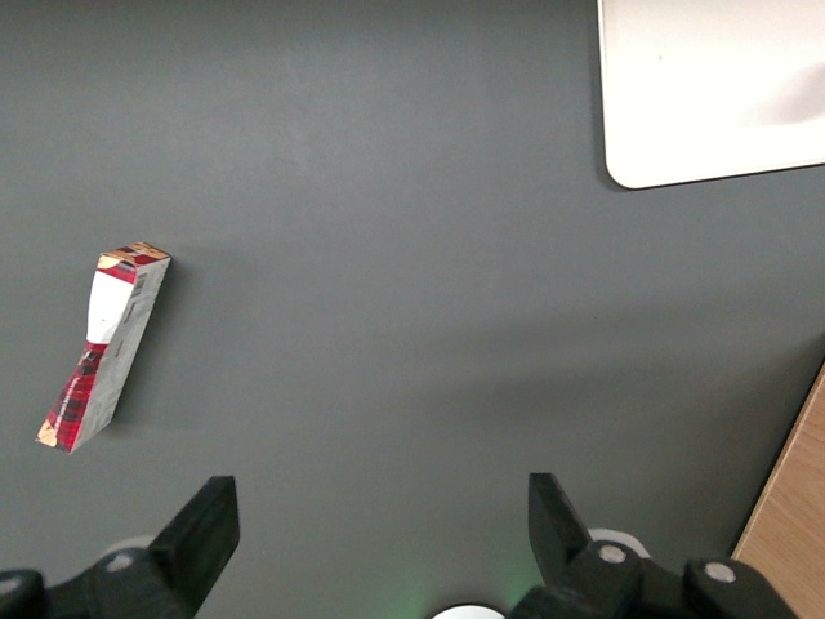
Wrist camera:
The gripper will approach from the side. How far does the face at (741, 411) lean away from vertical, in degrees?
about 90°

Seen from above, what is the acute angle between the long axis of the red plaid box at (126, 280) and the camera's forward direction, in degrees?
about 25°

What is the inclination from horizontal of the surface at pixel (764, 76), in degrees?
about 0°

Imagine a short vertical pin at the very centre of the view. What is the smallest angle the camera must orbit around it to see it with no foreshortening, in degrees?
about 78°

